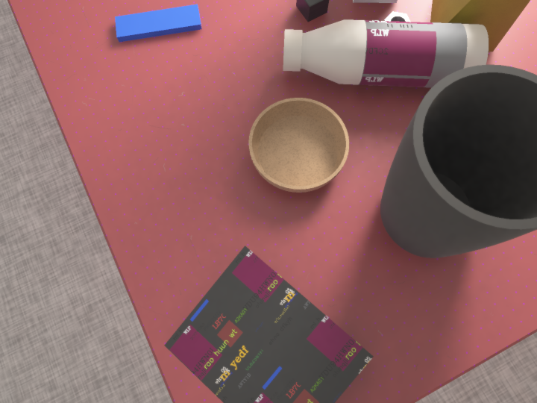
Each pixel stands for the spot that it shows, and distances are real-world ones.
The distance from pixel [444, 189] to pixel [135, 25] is 29 cm.
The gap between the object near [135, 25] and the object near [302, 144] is 10 cm.
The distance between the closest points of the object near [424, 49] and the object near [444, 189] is 5 cm.
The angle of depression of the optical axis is 72°.
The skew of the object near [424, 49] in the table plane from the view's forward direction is 86°.
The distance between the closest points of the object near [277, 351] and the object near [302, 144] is 5 cm.
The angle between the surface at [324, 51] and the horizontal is 39°.
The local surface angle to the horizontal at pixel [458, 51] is 26°.
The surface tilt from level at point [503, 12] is 90°.
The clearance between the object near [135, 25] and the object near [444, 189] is 20 cm.
